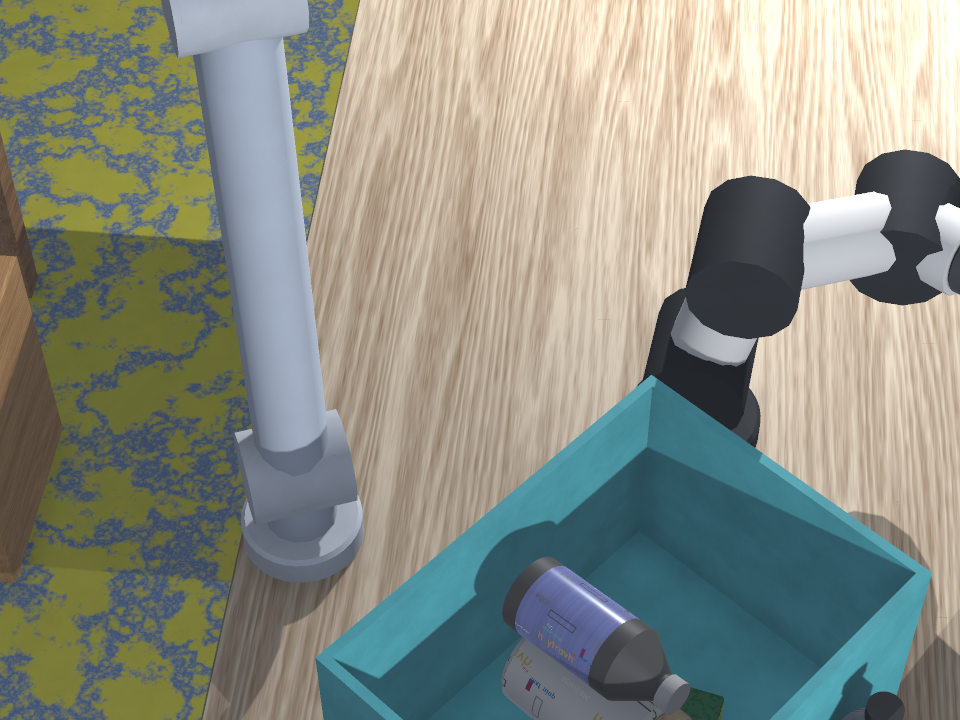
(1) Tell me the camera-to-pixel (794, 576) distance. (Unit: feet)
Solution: 5.8 ft
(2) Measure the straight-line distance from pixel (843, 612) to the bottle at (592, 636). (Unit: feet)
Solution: 0.8 ft
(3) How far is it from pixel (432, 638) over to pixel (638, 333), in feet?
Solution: 1.7 ft
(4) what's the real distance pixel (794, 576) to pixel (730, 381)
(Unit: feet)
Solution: 0.6 ft
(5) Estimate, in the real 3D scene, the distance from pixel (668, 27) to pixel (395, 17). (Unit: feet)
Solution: 1.1 ft
